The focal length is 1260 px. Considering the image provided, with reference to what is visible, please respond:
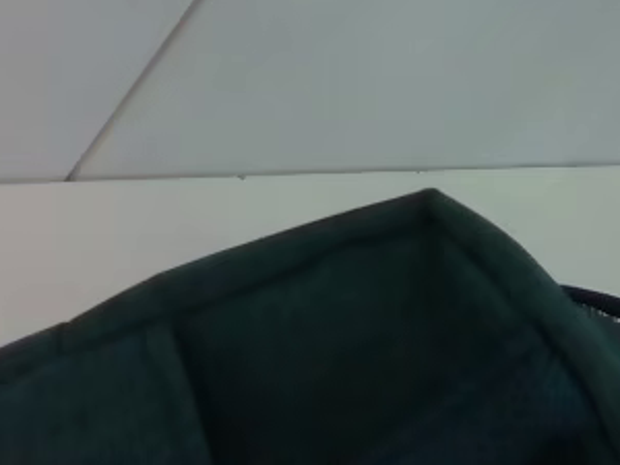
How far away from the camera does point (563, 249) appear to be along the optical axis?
73.8cm

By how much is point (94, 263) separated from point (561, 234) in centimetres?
33.4

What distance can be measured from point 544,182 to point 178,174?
28.9 centimetres

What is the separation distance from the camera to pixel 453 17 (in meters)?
0.564

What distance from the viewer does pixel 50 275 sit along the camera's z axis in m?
0.494

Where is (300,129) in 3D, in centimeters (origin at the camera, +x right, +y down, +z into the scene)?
(-0.5, -4.8, 58.8)

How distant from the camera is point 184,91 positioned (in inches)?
20.25

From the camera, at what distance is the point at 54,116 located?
1.600 feet

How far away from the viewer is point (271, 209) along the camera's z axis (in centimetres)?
59.9

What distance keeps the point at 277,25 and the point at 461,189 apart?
0.236 m

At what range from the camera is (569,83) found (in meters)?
0.691

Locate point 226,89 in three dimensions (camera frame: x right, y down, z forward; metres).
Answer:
(-0.035, -0.059, 0.527)

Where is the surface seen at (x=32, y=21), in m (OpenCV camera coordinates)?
(-0.093, -0.071, 0.434)

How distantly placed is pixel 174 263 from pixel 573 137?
0.323 meters

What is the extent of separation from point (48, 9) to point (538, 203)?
39.8cm

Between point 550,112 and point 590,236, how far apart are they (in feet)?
0.317

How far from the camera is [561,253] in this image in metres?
0.735

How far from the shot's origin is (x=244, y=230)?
578mm
